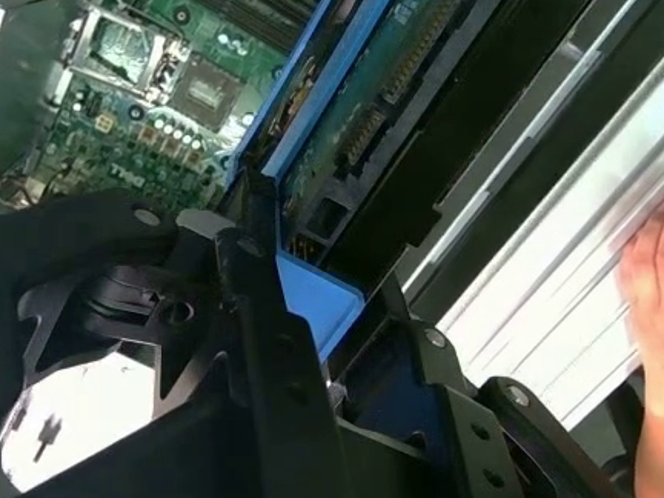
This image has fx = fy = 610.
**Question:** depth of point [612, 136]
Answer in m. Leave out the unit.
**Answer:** 0.479

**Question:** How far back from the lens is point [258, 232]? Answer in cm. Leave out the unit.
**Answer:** 12.1

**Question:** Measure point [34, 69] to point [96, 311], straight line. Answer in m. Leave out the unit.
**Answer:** 0.310

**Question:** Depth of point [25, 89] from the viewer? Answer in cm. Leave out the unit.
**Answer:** 35.1

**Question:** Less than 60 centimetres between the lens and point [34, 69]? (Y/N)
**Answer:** Y.

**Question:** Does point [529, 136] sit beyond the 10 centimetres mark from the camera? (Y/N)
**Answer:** Y.

